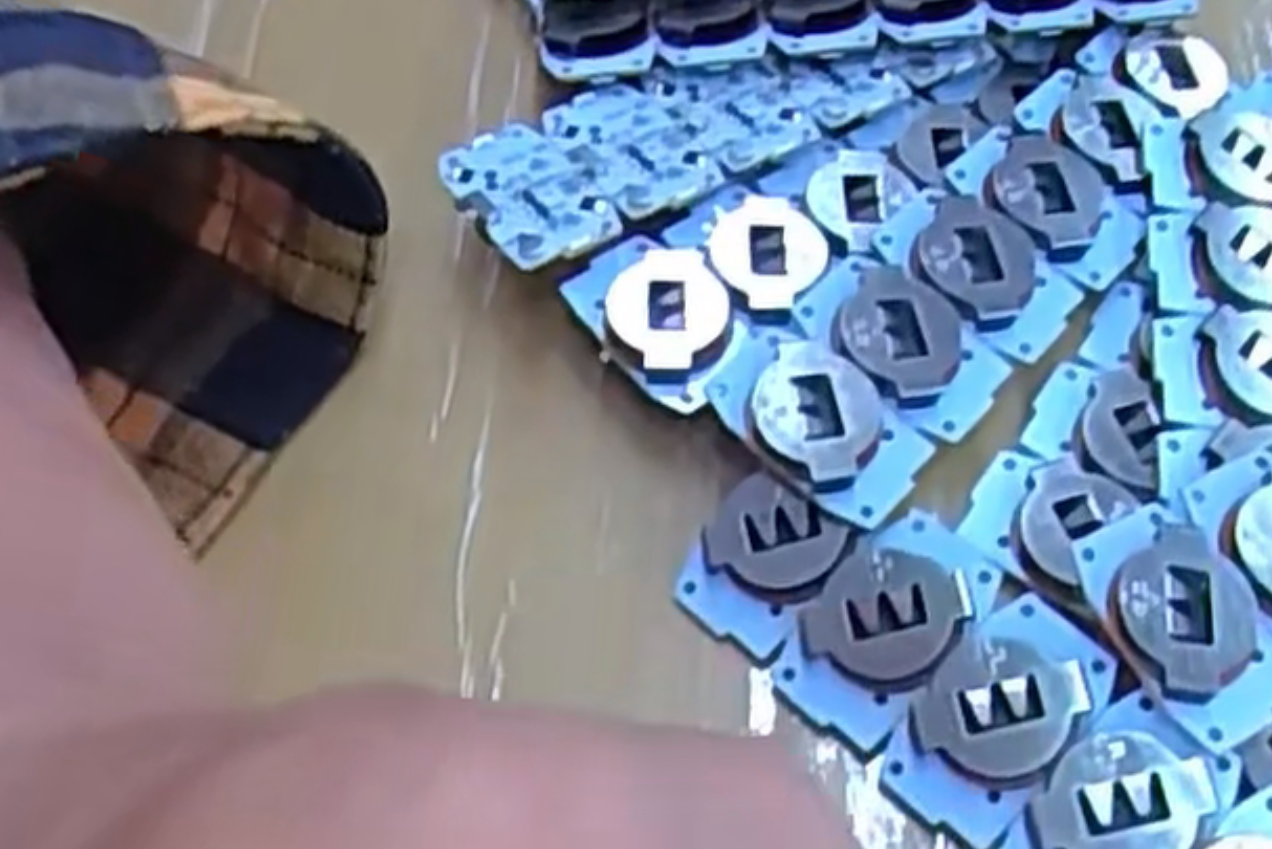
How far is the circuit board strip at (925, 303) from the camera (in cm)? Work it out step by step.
Endpoints: (1078, 150), (775, 468)
Physical span ≈ 6.4 cm
Span in pixels = √((1078 - 775)² + (468 - 150)²) = 439 px
Focal length ≈ 1510 px
Depth = focal length · physical span / span in pixels = 1510 · 6.4 / 439 = 22.0 cm
